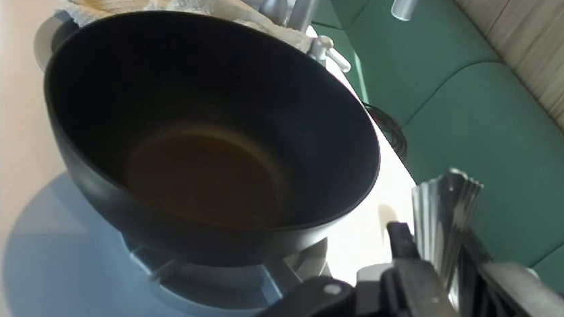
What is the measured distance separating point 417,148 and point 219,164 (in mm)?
1590

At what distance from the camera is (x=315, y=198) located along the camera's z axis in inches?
11.64

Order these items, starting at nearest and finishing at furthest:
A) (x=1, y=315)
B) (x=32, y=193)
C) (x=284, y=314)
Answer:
(x=284, y=314) → (x=1, y=315) → (x=32, y=193)

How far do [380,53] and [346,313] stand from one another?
6.918ft

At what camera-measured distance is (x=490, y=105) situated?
5.121 feet

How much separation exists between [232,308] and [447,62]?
166.7 cm

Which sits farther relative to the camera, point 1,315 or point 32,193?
point 32,193

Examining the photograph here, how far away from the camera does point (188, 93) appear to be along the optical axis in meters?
0.323

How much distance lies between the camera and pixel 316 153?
0.313 meters

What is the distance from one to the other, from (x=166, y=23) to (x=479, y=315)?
0.803 feet

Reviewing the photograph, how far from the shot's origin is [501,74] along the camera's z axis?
1645mm

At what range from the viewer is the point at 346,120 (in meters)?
0.305

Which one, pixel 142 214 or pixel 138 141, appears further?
pixel 138 141

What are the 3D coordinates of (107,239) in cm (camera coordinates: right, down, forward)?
(-9.7, 4.6, 29.0)

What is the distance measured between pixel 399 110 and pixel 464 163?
1.400 feet

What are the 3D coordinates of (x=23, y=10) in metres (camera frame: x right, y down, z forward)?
(-0.202, -0.116, 0.426)

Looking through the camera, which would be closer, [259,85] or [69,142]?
[69,142]

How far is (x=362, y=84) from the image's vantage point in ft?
7.130

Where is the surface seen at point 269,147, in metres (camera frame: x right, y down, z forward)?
(-0.007, -0.007, 0.331)

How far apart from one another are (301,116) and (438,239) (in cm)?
19.3

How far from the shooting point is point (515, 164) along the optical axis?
1.414m

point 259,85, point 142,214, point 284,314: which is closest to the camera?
point 284,314

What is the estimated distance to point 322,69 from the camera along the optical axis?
0.317 m
